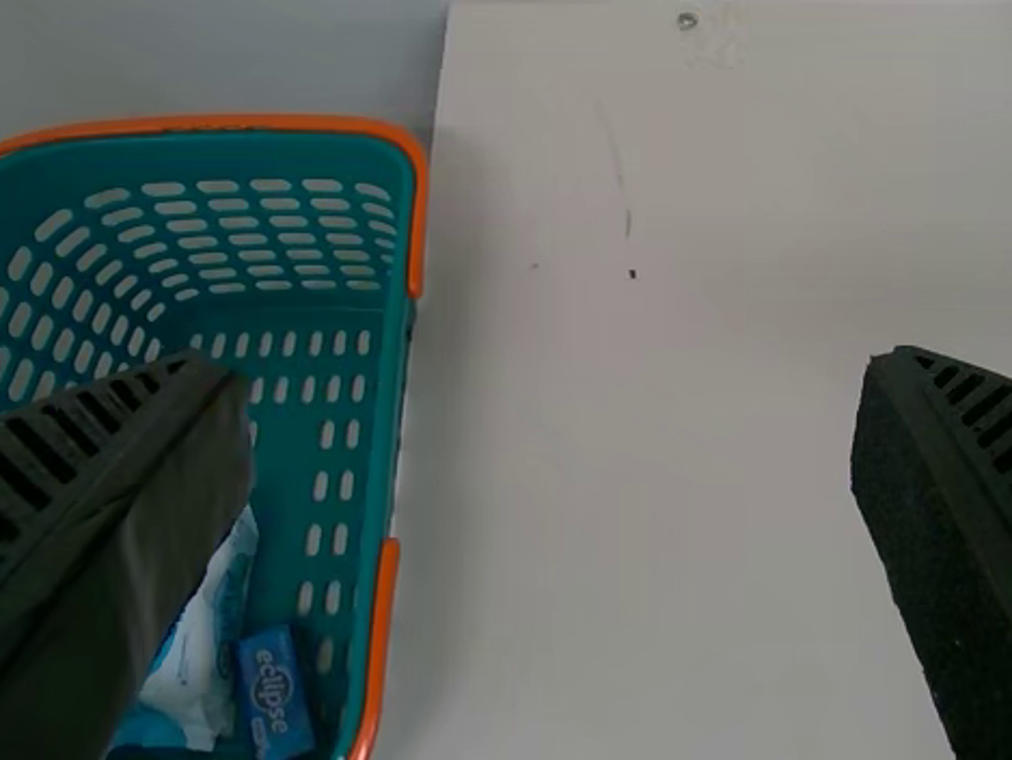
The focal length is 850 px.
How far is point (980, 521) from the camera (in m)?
0.083
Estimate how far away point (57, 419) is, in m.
0.093
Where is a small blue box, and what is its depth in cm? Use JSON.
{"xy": [275, 696], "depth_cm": 50.2}
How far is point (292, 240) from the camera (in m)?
0.585
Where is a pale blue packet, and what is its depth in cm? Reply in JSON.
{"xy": [201, 657], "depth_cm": 48.9}
